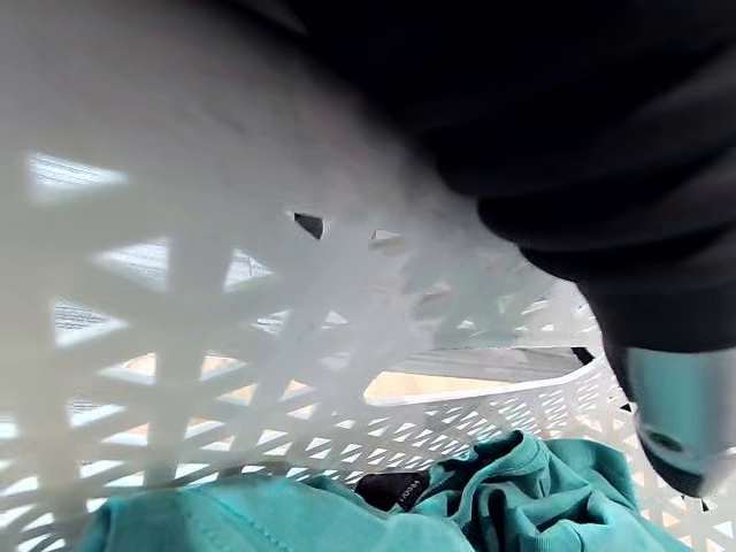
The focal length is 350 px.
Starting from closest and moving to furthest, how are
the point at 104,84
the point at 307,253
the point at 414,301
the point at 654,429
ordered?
1. the point at 104,84
2. the point at 307,253
3. the point at 414,301
4. the point at 654,429

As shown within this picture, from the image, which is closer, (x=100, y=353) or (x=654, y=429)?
(x=100, y=353)

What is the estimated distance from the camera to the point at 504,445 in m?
0.172

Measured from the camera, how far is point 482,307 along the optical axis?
0.094 m

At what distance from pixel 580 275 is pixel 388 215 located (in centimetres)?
4.1

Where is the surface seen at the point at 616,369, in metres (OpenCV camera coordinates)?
(0.071, 0.024, 0.102)

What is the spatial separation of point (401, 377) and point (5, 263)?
3.89 inches

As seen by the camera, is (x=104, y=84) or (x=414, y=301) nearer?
(x=104, y=84)

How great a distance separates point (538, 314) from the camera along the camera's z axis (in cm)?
11.1

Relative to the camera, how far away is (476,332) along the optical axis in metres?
0.102

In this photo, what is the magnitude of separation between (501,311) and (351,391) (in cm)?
4.8

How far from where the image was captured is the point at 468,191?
60mm

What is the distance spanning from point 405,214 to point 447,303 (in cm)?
3.1

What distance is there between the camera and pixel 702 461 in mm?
108

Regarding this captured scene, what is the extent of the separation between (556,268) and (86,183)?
79mm

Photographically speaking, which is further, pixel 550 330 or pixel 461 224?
pixel 550 330

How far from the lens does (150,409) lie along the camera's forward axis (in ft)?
0.216

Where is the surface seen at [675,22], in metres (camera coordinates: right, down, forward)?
(0.028, -0.025, 0.032)

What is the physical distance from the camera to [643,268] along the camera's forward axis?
0.201ft

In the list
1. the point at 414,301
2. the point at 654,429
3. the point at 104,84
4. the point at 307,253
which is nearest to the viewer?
the point at 104,84

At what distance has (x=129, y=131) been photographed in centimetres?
4.0

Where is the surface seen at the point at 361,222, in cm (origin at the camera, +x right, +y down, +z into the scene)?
(-0.3, -1.1, 6.1)

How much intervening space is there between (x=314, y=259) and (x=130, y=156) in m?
0.029
